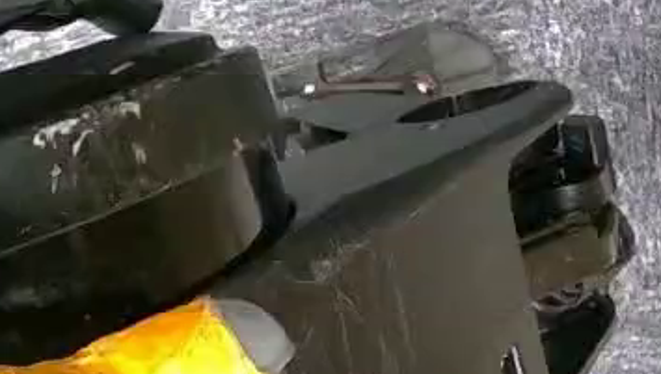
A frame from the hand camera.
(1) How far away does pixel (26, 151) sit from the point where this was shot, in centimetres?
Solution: 14 cm.
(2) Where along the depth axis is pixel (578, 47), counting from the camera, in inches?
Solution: 34 in.
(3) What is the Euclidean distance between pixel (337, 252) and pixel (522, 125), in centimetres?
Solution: 12 cm.
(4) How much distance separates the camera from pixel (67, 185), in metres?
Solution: 0.14 m.
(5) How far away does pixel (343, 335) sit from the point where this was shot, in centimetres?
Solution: 19 cm.
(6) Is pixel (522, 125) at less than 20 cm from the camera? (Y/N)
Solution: N.
